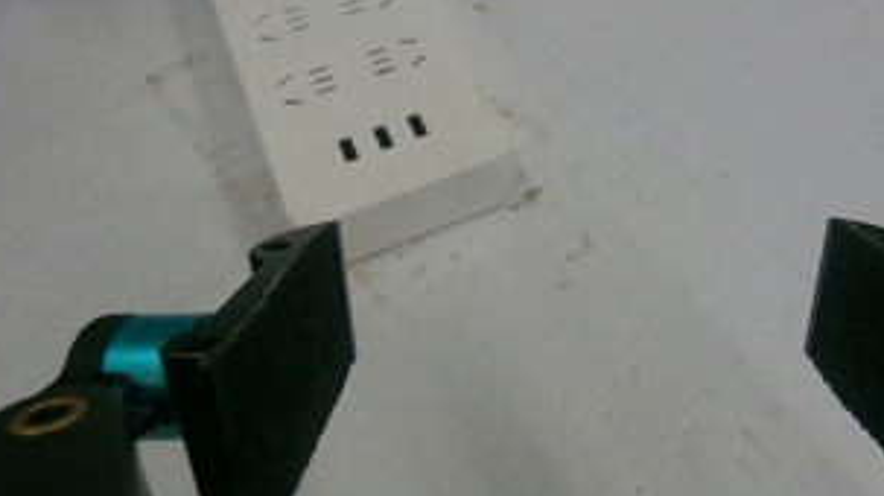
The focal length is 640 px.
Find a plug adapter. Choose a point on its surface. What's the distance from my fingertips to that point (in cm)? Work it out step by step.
Where the fingertips would meet: pixel (579, 343), depth ≈ 11.2 cm
Plug adapter: pixel (383, 141), depth ≈ 23.9 cm
Forward = object depth - fingertip depth = 23.9 - 11.2 = 12.7 cm
Right of the fingertips ≈ -6.4 cm
Down from the fingertips ≈ -6.7 cm
Straight-line distance = √(forward² + right² + down²) = √(12.7² + (-6.4)² + (-6.7)²) = 15.7 cm
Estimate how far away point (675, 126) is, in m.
0.283
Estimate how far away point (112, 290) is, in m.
0.242
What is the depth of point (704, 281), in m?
0.244
